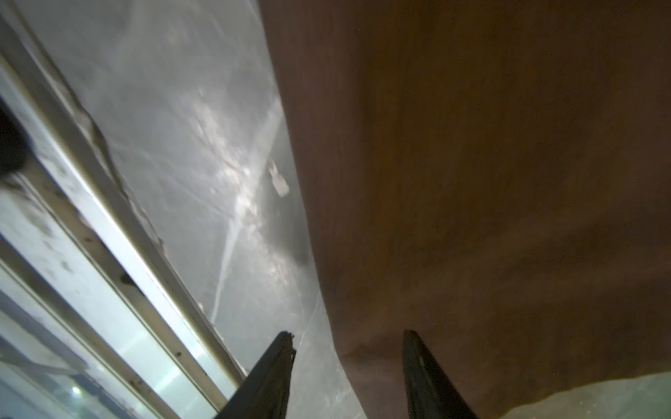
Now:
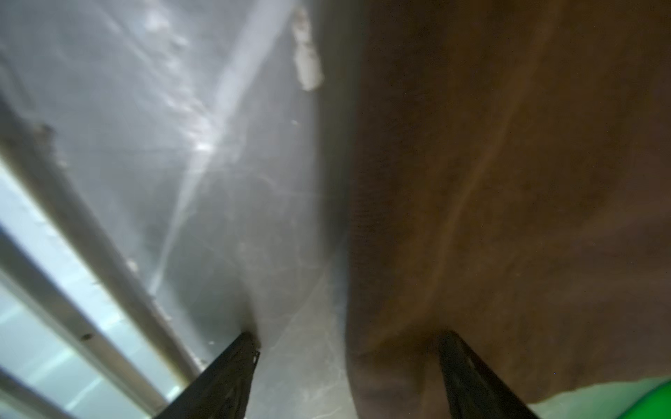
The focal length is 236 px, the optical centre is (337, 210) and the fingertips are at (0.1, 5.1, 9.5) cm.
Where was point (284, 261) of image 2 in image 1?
[288, 293]
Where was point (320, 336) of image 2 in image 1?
[327, 348]
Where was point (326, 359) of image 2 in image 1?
[336, 368]
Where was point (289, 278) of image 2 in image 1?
[294, 305]
